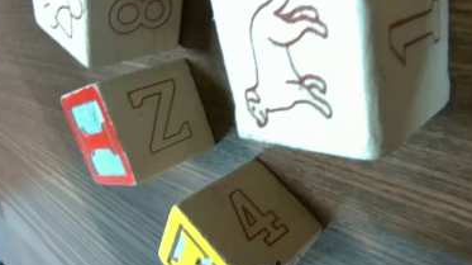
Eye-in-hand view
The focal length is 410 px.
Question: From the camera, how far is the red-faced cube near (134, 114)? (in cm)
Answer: around 11.4 centimeters

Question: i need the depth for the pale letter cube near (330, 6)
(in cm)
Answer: around 5.4 centimeters

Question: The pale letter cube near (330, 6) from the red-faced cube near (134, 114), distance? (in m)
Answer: around 0.077 meters

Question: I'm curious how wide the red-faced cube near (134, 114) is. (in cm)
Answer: around 4.0 centimeters

